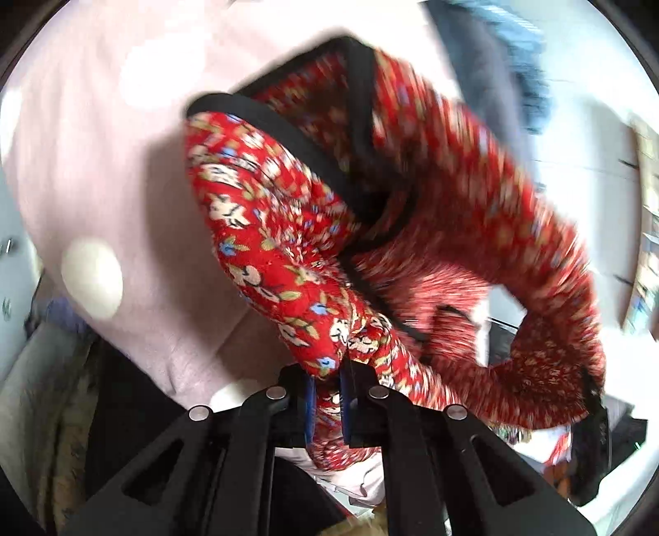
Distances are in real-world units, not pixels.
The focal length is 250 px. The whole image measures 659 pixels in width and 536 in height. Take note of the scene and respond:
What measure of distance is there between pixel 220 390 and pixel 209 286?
0.12 metres

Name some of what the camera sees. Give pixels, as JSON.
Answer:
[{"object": "red floral garment", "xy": [263, 231]}, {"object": "pink polka-dot sheet", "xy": [102, 144]}]

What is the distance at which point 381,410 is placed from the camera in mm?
68

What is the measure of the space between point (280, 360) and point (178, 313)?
137 millimetres

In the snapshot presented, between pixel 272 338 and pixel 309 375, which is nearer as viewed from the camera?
pixel 309 375

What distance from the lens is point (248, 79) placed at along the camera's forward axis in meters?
0.18

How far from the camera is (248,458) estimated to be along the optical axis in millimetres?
47

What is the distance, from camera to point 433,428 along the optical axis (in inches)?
2.44

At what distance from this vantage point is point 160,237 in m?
0.18

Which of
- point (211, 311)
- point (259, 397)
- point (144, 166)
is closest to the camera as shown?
point (259, 397)

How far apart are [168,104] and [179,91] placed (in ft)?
0.06

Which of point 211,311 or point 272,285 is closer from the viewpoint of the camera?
point 272,285

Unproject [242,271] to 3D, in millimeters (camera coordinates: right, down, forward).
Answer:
(-30, -3, 83)

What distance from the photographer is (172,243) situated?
18.7cm

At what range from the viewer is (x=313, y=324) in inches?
3.46

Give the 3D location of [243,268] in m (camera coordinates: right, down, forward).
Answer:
(-0.030, -0.004, 0.083)

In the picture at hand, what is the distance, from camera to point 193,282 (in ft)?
0.68

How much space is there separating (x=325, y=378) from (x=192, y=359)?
0.19 metres
